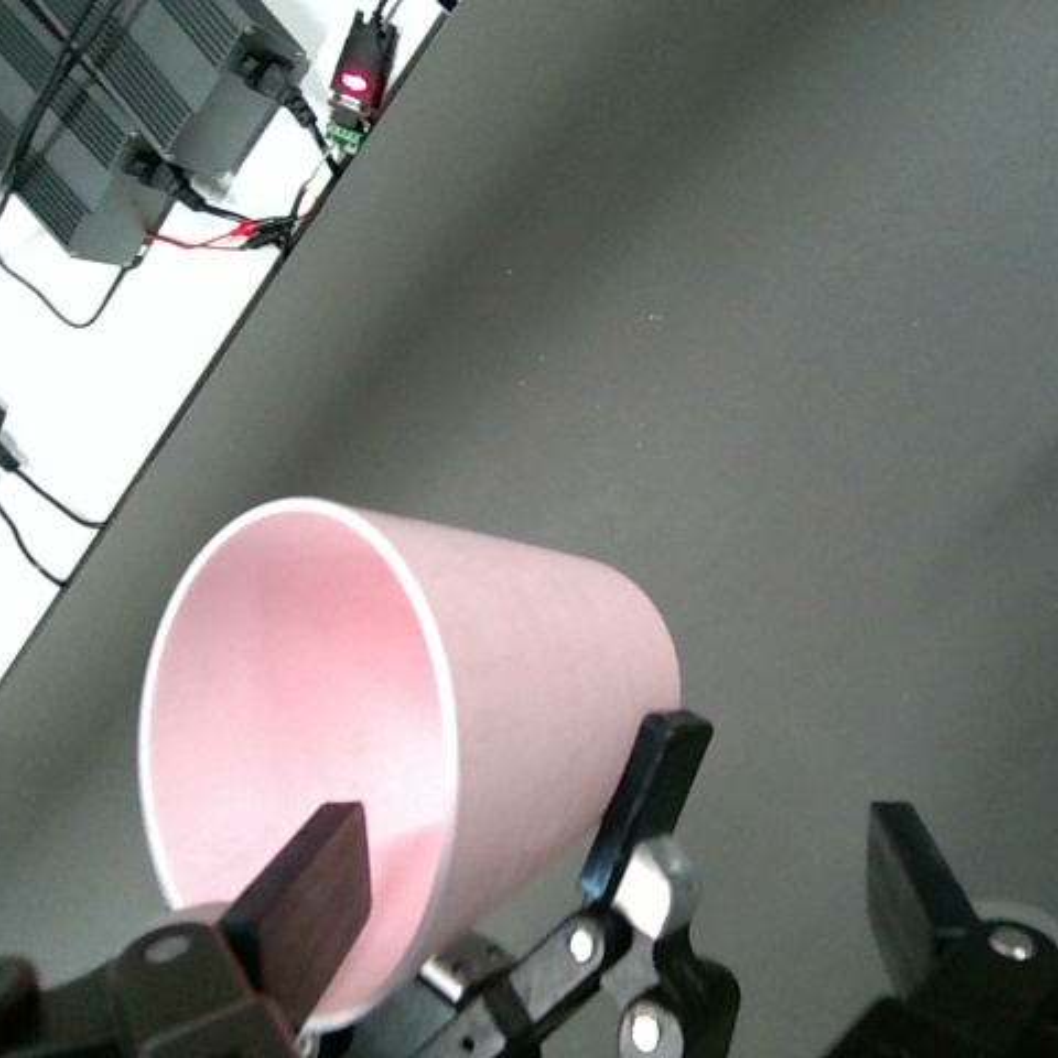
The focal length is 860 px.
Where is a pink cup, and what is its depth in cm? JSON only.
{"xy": [459, 682], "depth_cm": 13.2}
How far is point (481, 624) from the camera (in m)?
0.142
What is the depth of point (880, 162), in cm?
49.0
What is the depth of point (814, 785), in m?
0.546
